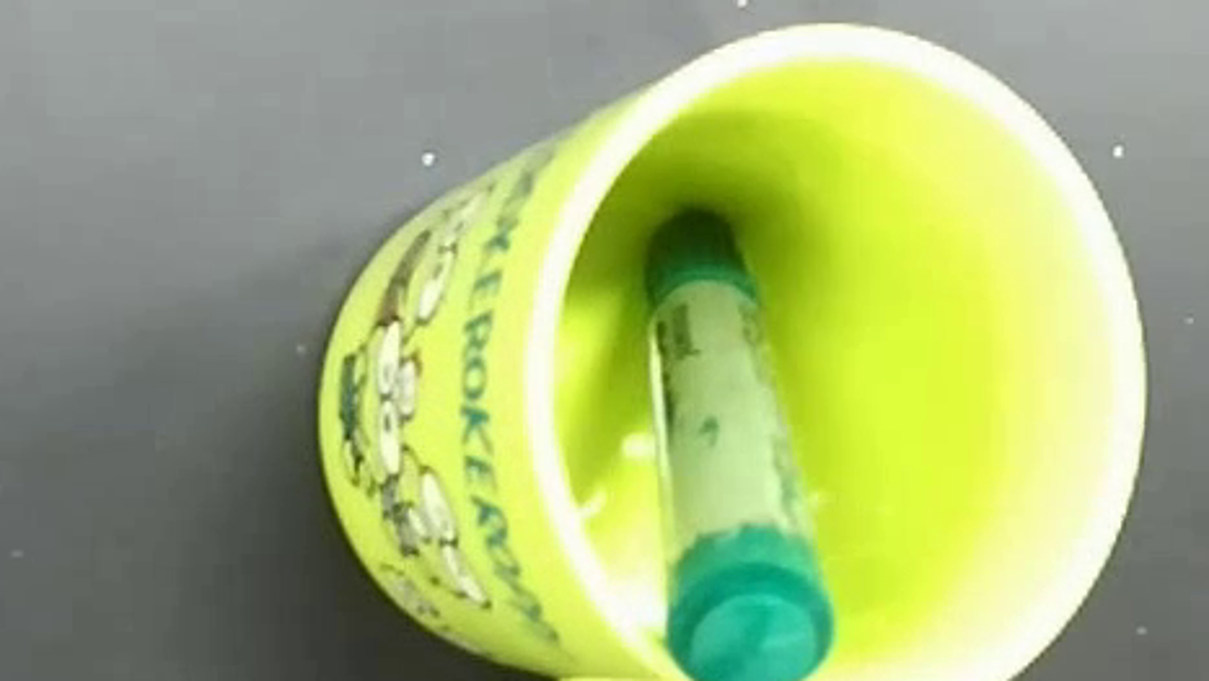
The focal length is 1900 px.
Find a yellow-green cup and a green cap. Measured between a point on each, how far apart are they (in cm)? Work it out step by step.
Yellow-green cup: pixel (933, 255), depth ~ 26.7 cm
Green cap: pixel (749, 625), depth ~ 21.2 cm
Offset in the image plane ~ 6.1 cm
Depth offset = 26.7 - 21.2 = 5.5 cm
Straight-line distance = sqrt(offset in the image plane**2 + depth offset**2) = sqrt(6.1**2 + 5.5**2) = 8.2 cm
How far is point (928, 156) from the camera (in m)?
0.251
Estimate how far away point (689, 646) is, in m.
0.214
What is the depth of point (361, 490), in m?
0.289
